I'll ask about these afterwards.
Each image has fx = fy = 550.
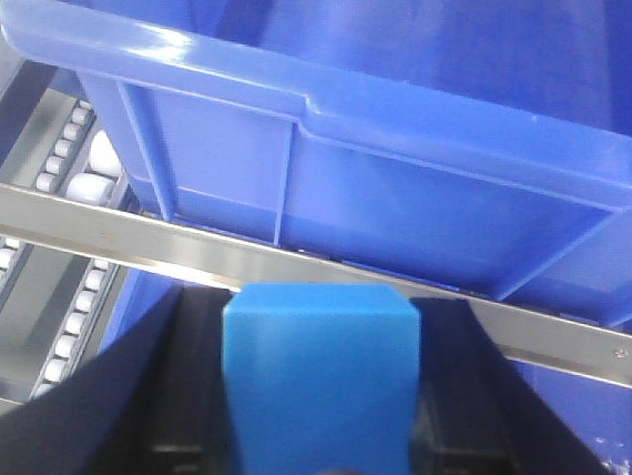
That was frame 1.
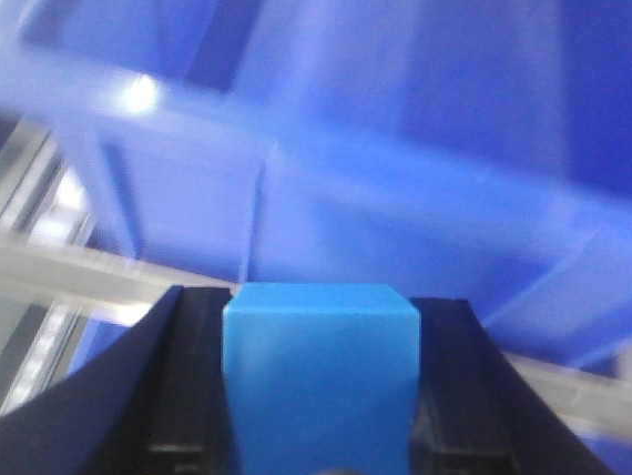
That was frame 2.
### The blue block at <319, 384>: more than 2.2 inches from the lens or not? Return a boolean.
True

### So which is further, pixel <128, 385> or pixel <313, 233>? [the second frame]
pixel <313, 233>

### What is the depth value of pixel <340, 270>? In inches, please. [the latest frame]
11.7

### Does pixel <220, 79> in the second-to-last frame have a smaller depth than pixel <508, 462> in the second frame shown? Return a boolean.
False

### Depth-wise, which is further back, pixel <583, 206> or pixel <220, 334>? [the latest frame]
pixel <583, 206>

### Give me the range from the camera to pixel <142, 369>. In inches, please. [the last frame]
3.3

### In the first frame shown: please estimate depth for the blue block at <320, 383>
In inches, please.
3.7

